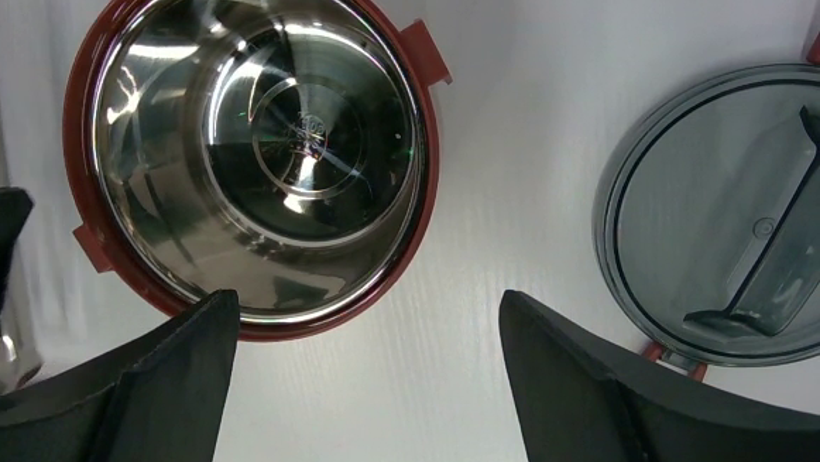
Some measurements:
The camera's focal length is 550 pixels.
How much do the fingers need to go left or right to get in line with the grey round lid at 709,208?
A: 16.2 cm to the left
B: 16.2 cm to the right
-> B
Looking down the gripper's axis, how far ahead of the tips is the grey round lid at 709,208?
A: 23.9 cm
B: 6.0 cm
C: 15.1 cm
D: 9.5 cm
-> D
